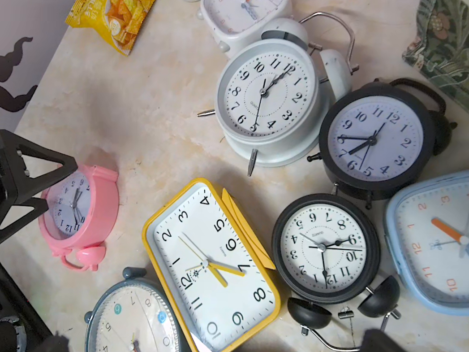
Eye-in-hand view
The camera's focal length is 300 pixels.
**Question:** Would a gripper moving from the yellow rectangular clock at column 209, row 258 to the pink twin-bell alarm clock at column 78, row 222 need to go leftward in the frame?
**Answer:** yes

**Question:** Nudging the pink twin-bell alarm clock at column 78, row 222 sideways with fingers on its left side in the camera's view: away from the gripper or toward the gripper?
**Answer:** toward the gripper

